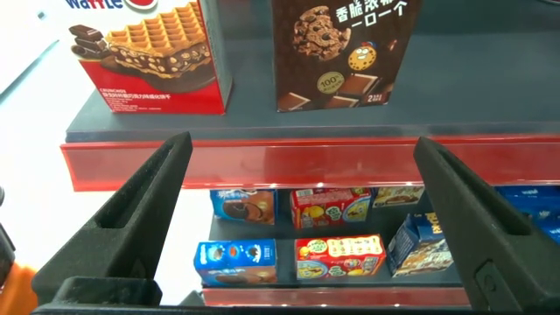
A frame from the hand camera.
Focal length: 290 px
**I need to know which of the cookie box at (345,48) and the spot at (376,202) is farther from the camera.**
spot at (376,202)

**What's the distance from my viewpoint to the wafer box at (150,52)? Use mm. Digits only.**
182

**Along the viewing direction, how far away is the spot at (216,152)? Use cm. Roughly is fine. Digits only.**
21

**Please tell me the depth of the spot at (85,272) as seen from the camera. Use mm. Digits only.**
65

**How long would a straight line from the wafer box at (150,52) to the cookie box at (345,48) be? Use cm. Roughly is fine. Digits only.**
12

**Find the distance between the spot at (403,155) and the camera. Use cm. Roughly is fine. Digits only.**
20

